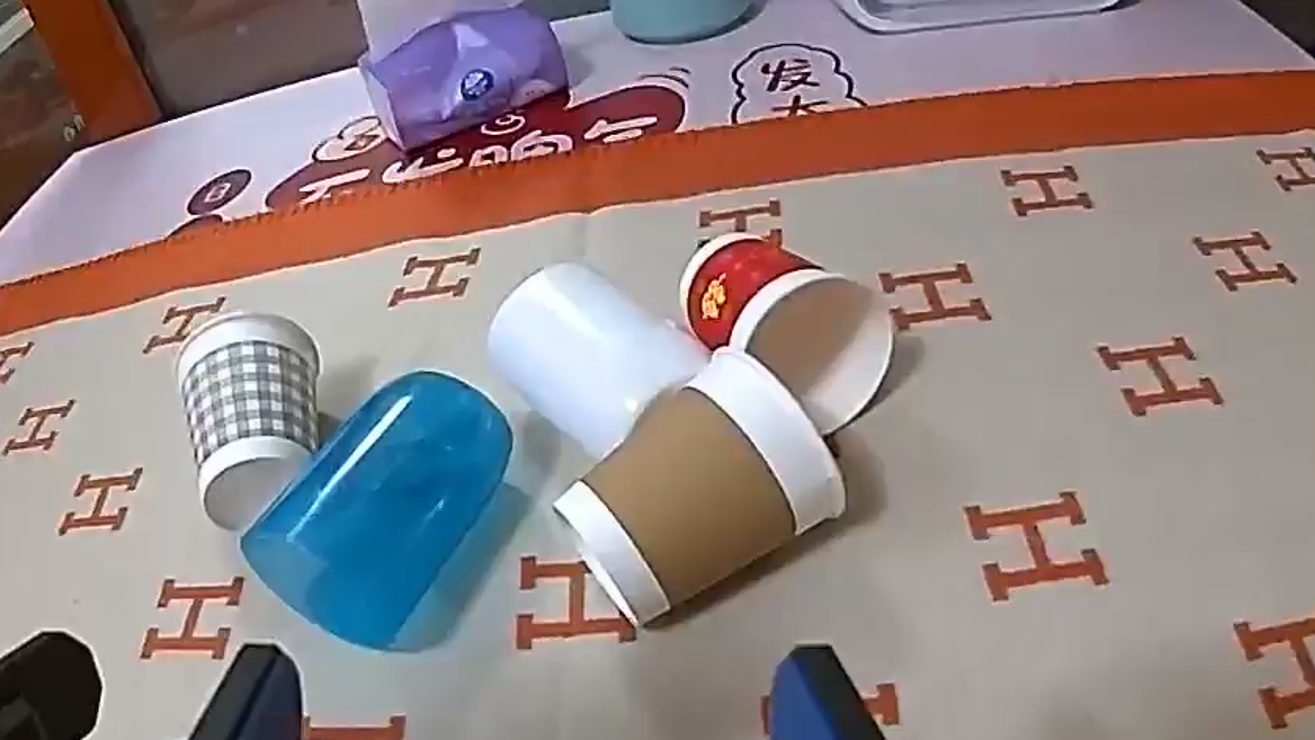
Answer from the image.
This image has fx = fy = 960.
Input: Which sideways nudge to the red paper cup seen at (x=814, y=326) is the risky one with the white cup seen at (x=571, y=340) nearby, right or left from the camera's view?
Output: Left
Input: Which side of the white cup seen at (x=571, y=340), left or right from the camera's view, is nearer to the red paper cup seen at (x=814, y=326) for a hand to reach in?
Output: Right
